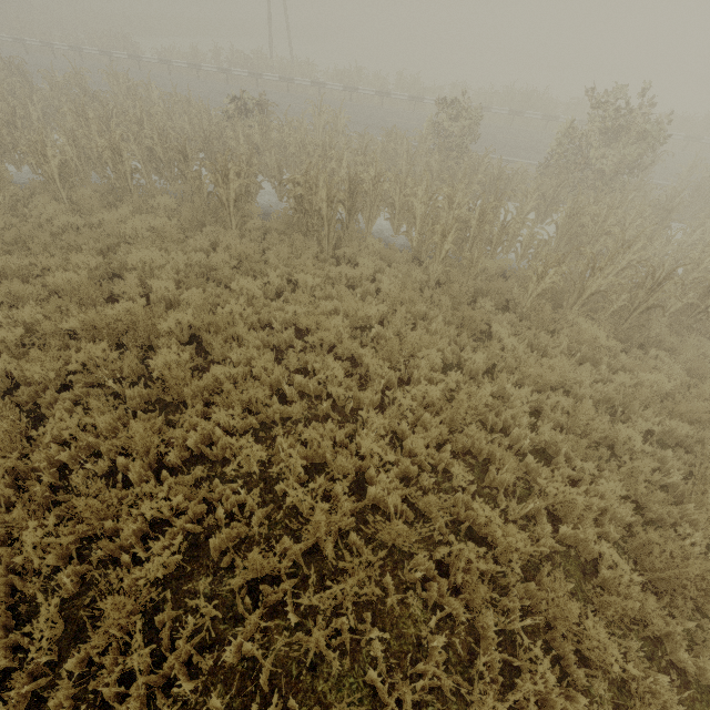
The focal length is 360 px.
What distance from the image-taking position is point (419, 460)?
499 centimetres

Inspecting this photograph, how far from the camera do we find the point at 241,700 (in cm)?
327

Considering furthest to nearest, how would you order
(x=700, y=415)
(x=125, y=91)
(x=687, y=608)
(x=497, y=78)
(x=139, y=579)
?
(x=497, y=78) > (x=125, y=91) > (x=700, y=415) > (x=687, y=608) > (x=139, y=579)

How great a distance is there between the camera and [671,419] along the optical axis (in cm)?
569

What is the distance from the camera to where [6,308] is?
6.18 metres

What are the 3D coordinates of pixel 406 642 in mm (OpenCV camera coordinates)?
(535, 2986, 3682)

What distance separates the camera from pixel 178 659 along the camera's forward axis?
327cm

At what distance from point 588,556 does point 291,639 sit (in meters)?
3.63

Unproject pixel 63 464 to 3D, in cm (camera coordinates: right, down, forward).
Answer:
(-383, 144, 467)

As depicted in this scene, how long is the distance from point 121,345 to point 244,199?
505cm

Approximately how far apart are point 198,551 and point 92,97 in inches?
680

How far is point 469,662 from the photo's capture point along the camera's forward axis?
11.9ft

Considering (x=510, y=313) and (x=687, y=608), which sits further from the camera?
(x=510, y=313)

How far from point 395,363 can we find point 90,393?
4.83 metres

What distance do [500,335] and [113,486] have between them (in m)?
6.73

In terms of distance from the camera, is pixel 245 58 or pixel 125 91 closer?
pixel 125 91

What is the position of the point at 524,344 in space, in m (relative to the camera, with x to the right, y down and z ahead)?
(3.23, -0.20, 6.78)

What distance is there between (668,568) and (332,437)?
4331 millimetres

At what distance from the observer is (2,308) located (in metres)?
6.11

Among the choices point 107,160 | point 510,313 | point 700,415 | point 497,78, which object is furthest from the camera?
point 497,78

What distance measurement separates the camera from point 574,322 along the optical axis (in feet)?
23.6

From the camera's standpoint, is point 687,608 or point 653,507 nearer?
point 687,608
